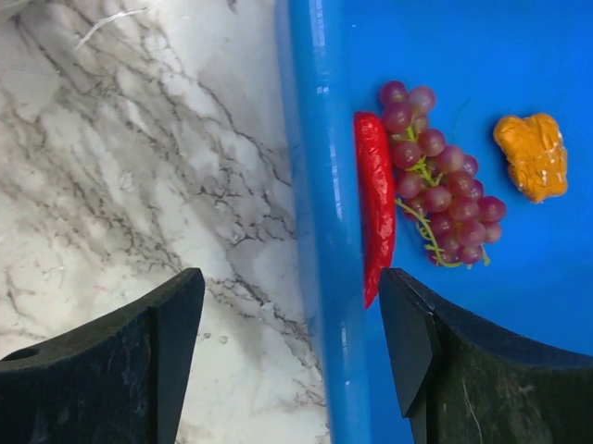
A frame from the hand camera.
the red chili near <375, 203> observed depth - 254 mm.
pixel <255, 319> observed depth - 277 mm.
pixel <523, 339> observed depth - 77 mm.
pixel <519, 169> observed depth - 299 mm.
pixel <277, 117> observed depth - 252 mm.
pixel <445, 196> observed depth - 260 mm.
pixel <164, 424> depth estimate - 106 mm.
